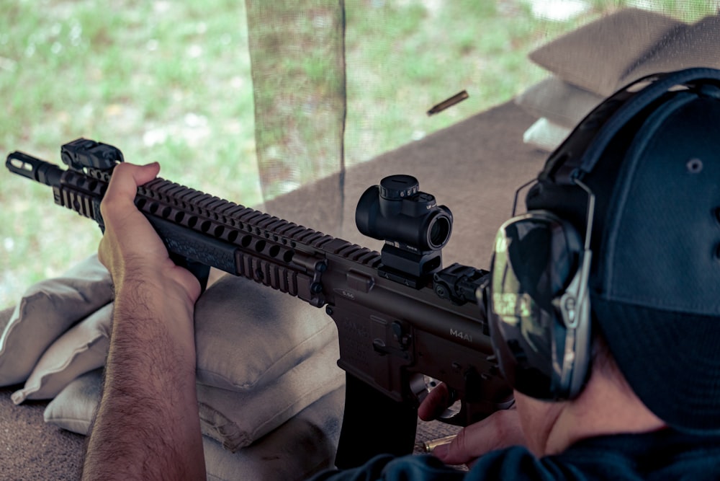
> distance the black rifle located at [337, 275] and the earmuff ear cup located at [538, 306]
I get 0.298 m.
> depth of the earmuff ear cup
I'd say 0.695 m.
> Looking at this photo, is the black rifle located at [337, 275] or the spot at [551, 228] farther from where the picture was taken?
It's the black rifle located at [337, 275].
